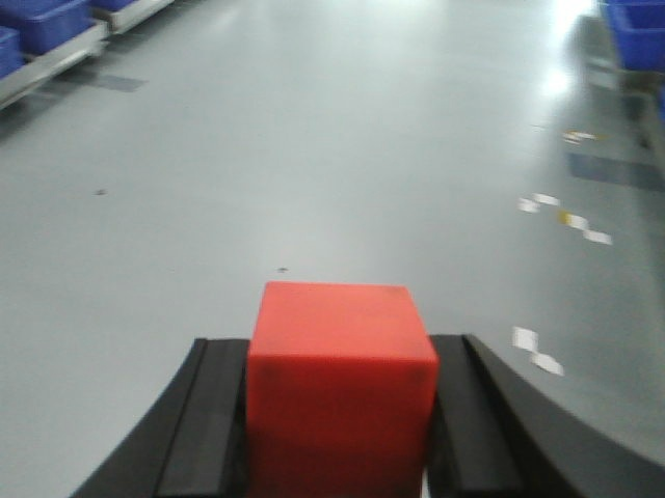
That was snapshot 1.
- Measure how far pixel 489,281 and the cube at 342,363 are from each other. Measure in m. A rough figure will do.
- Looks like 1.5 m.
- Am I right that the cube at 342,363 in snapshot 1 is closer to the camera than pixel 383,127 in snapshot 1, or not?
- yes
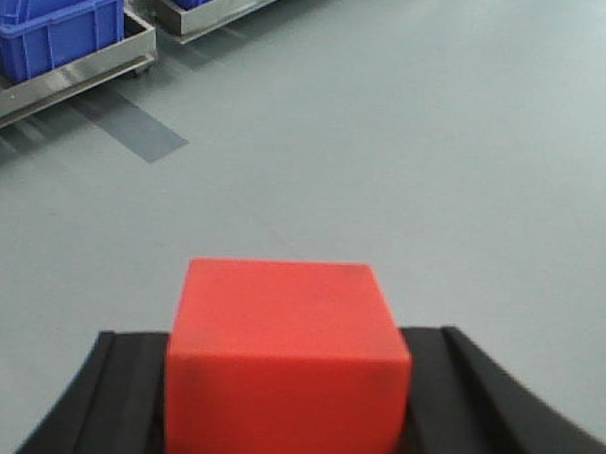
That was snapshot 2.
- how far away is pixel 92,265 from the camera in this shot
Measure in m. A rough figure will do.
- Looks like 1.5 m.
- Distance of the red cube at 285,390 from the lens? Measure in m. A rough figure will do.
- 0.1 m.
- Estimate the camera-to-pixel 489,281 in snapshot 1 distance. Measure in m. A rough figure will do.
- About 1.5 m.
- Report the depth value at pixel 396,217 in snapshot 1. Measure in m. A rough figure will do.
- I'd estimate 1.7 m.
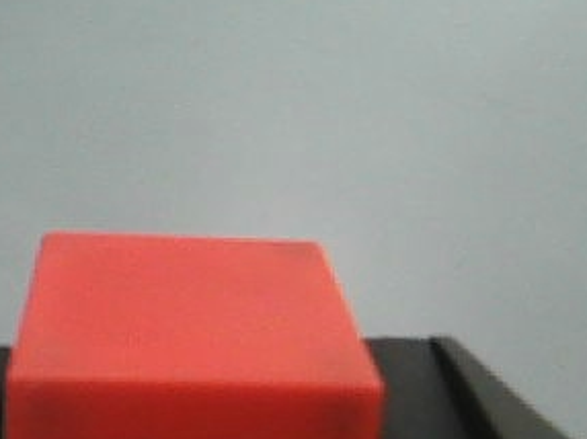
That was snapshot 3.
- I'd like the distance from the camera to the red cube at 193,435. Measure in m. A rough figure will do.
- Estimated at 0.1 m.
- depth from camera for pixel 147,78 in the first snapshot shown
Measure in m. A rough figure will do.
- Somewhere near 2.4 m.
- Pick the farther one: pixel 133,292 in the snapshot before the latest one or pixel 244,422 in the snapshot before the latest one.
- Pixel 133,292 in the snapshot before the latest one lies farther out.
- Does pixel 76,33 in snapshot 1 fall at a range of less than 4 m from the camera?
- yes
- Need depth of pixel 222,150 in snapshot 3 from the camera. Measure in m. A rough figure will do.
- Its depth is about 1.6 m.
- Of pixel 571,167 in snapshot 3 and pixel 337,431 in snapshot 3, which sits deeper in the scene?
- The farther one is pixel 571,167 in snapshot 3.
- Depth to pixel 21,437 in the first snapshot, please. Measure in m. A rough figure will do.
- It's 1.1 m away.
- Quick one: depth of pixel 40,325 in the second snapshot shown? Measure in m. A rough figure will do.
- It's roughly 1.3 m from the lens.
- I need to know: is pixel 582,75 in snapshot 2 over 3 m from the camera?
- no
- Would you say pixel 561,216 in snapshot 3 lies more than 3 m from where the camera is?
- no
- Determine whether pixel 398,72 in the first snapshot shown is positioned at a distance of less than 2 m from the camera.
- no
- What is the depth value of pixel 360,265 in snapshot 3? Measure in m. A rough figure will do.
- Approximately 1.5 m.
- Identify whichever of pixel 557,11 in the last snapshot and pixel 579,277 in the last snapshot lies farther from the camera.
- That's pixel 557,11 in the last snapshot.
